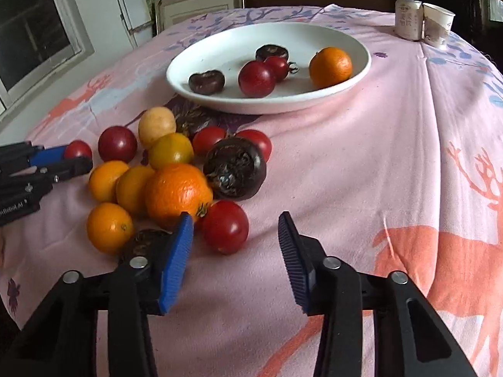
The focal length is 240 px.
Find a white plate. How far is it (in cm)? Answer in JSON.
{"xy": [225, 51], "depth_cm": 34.8}
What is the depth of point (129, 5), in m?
1.20
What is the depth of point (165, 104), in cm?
29.2
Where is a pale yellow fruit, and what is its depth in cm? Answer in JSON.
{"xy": [156, 122], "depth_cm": 19.8}
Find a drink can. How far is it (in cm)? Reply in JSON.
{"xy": [408, 9], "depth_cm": 30.3}
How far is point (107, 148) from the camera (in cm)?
20.0
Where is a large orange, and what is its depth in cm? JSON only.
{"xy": [178, 188], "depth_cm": 13.2}
